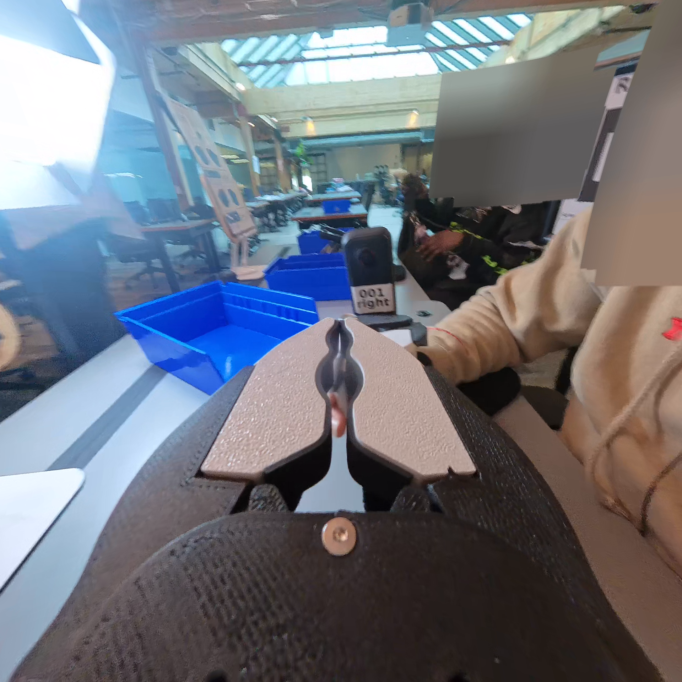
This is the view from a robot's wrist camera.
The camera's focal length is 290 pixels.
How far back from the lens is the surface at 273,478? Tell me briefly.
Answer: About 64 millimetres from the camera.
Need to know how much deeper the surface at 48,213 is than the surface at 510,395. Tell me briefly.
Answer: It's 1145 millimetres farther away.
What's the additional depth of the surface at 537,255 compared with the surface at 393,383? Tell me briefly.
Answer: By about 741 millimetres.
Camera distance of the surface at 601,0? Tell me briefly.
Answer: Looks like 3561 millimetres.
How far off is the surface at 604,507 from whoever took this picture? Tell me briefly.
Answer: It's roughly 264 millimetres from the lens.
